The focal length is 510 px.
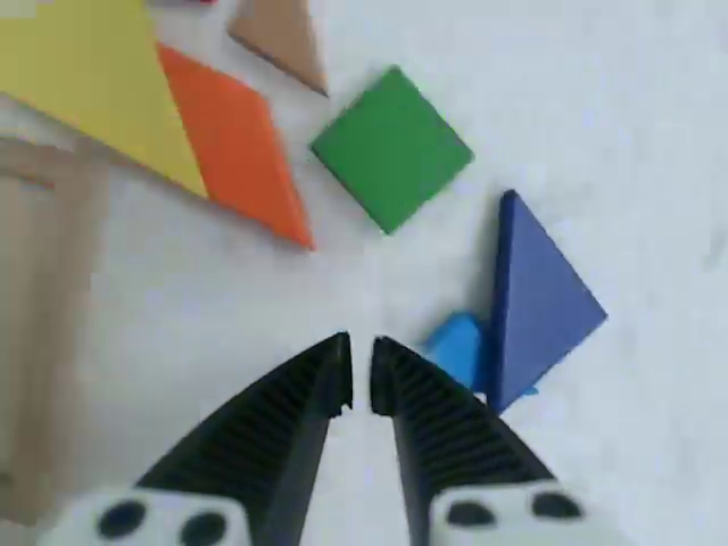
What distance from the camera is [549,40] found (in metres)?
0.16

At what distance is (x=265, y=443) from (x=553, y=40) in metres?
0.14

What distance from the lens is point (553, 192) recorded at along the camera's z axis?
161mm

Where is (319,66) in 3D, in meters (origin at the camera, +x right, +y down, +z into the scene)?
(-0.017, -0.062, 0.155)

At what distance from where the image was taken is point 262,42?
6.07 inches

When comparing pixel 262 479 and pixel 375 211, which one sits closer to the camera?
pixel 262 479

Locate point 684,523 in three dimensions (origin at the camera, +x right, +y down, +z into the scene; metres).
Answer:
(0.103, 0.084, 0.171)

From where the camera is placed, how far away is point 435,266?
0.17 meters

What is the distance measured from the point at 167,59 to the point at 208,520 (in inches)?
5.28

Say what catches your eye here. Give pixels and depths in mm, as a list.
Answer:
- dark blue triangle (540, 302): 153 mm
- green square (393, 148): 152 mm

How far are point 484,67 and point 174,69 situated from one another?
3.68 inches

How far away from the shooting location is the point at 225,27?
0.16m

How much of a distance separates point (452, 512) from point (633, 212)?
12.4 centimetres

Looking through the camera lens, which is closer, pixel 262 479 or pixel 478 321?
pixel 262 479

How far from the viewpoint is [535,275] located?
154mm

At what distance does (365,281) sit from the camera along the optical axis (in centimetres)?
16.6

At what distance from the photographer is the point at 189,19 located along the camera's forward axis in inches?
6.23
